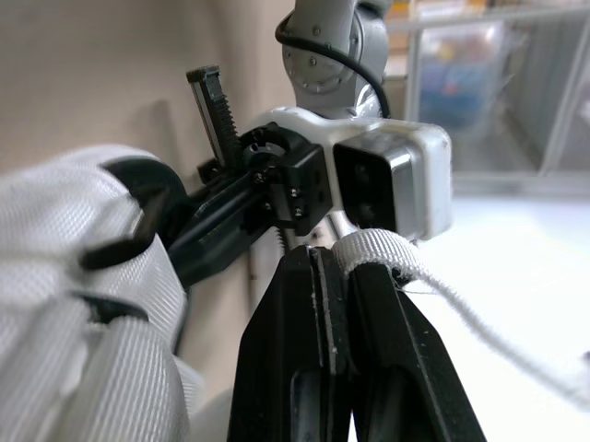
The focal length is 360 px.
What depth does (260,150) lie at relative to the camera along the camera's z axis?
0.568ft

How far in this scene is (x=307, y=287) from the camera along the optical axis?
0.227 ft

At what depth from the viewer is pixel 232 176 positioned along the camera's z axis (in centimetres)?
16.4

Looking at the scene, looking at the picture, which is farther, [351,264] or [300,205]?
[300,205]

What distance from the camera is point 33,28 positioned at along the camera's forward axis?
10.4cm

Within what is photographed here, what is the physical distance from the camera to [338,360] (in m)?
0.059

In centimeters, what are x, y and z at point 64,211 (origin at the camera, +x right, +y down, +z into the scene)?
(-5.7, -0.2, 8.8)

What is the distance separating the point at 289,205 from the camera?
0.162m

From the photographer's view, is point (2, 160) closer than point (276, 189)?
Yes

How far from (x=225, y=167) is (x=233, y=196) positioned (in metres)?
0.020

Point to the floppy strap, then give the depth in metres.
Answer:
[377, 247], 0.081 metres

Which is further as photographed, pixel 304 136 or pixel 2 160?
pixel 304 136

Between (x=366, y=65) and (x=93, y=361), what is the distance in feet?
0.643

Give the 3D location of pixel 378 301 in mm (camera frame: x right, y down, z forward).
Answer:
(15, 15, 66)

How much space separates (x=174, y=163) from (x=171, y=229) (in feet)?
0.162

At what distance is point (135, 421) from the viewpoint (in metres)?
0.061

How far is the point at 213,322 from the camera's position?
22.6cm
